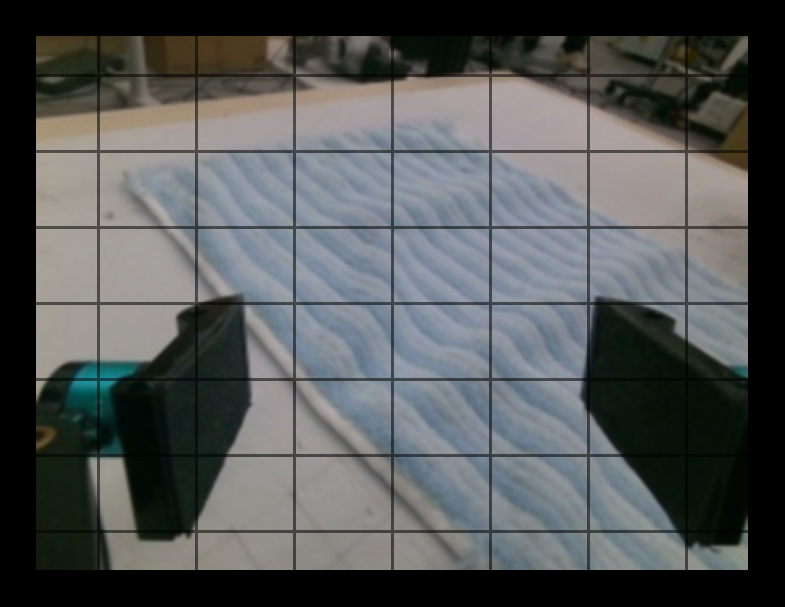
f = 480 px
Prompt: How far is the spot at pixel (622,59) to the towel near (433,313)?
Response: Roughly 445.7 cm

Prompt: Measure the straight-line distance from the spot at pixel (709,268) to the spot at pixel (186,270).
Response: Roughly 32.0 cm

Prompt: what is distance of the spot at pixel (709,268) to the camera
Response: Roughly 32.4 cm

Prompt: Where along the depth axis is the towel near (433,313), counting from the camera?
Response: Roughly 22.6 cm

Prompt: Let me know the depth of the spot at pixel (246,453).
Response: Roughly 15.3 cm

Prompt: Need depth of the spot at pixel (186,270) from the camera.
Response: Roughly 21.2 cm

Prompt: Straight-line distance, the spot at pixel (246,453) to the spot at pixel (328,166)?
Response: Roughly 21.7 cm

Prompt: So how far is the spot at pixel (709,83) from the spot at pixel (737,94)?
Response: Roughly 23.3 cm

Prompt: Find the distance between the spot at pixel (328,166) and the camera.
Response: Roughly 31.8 cm

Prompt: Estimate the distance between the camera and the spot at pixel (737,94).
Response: Roughly 293.0 cm

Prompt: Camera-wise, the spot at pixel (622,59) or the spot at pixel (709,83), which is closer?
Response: The spot at pixel (709,83)

